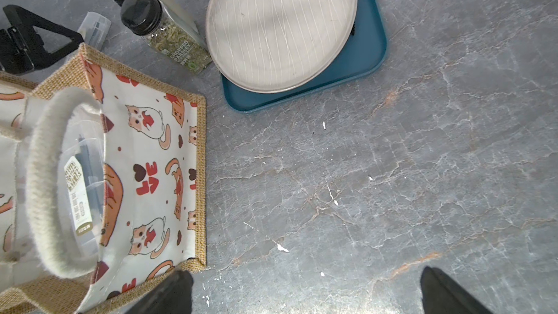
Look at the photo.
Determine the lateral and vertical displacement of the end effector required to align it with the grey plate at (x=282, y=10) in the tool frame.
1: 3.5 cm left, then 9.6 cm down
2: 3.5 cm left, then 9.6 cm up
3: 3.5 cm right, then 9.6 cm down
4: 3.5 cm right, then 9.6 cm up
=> 2
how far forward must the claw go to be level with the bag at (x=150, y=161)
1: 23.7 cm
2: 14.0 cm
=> 2
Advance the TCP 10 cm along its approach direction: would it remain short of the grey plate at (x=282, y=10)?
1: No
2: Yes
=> 2
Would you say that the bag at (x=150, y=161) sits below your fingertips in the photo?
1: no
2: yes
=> 1
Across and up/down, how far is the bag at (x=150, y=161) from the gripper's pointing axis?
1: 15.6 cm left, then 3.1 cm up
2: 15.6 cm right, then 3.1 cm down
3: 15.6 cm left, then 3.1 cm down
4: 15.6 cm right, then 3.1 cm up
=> 3
